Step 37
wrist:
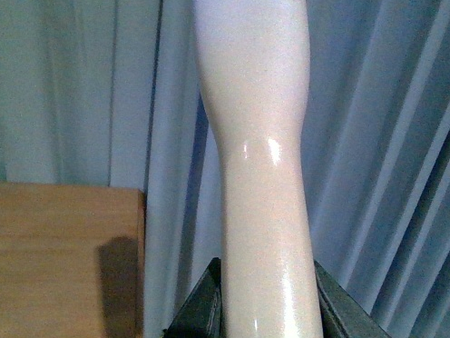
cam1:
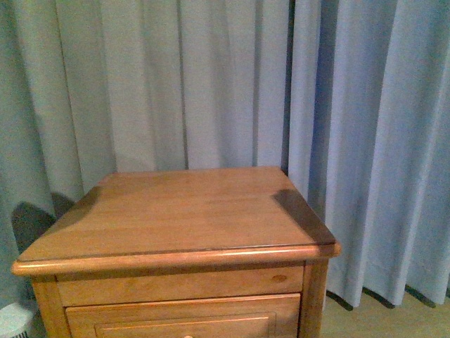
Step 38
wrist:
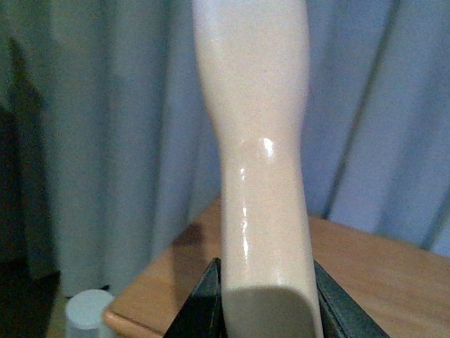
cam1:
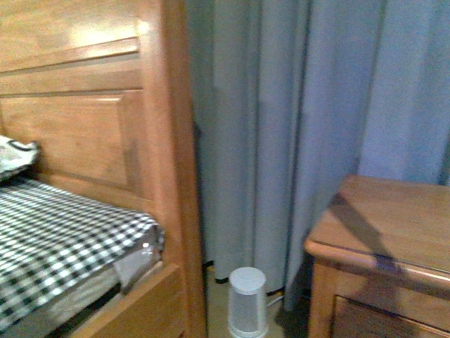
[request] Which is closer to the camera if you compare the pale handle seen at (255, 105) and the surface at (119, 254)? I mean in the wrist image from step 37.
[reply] pale handle seen at (255, 105)
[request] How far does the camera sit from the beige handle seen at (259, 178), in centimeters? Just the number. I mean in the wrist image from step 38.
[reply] 9.1
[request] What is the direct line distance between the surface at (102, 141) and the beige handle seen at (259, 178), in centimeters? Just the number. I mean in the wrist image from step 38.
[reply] 72.6
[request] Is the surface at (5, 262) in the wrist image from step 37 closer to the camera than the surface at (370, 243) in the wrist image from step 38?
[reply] Yes.
